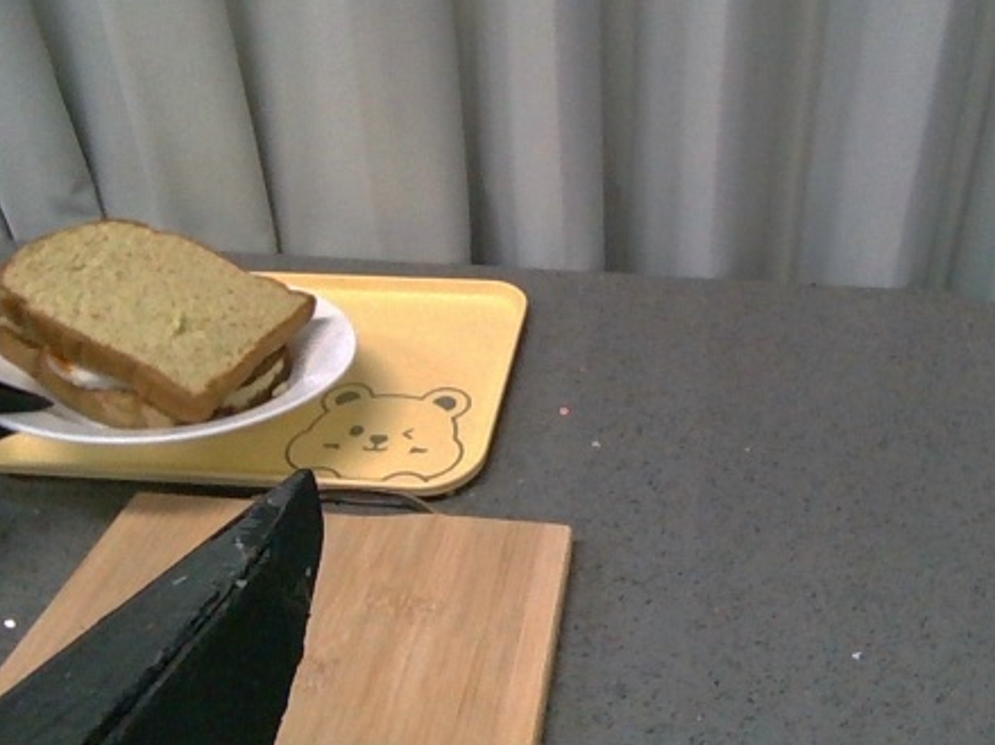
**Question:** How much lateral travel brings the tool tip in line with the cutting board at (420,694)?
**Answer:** left 0.083 m

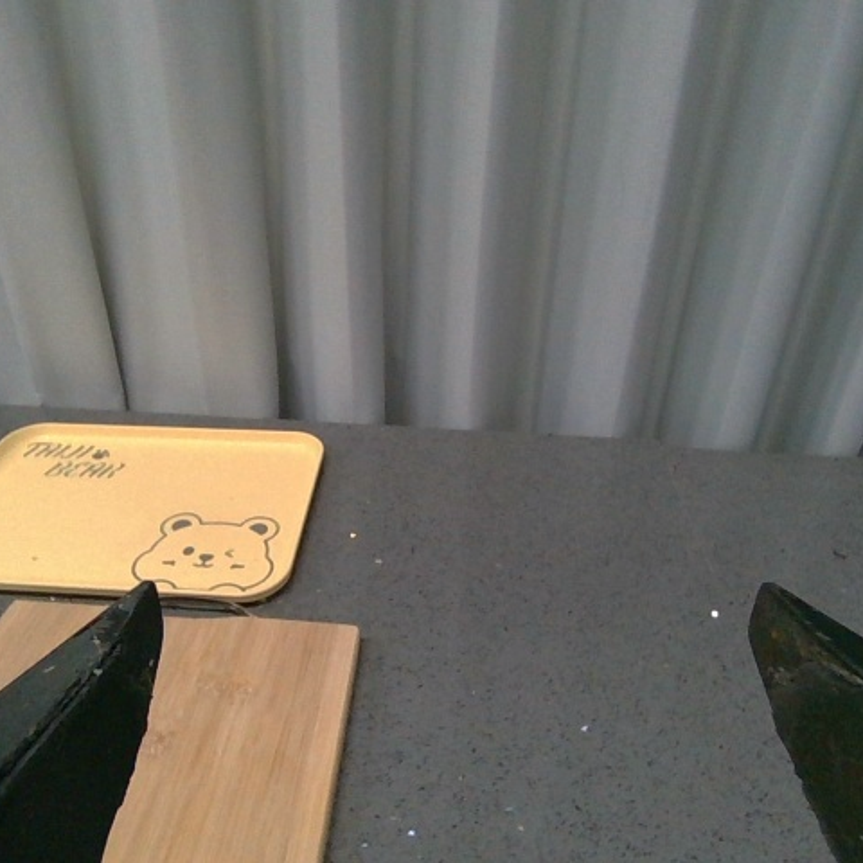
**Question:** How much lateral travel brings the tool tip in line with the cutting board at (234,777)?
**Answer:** left 0.084 m

